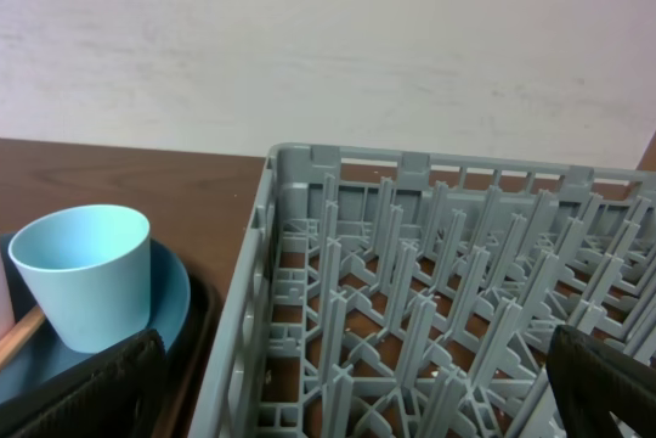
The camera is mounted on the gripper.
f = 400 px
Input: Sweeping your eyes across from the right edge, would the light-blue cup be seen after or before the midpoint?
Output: after
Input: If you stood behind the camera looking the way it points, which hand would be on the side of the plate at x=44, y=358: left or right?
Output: left
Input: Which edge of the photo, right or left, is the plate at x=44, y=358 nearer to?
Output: left
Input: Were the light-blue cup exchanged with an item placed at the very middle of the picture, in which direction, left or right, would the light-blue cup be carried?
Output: right
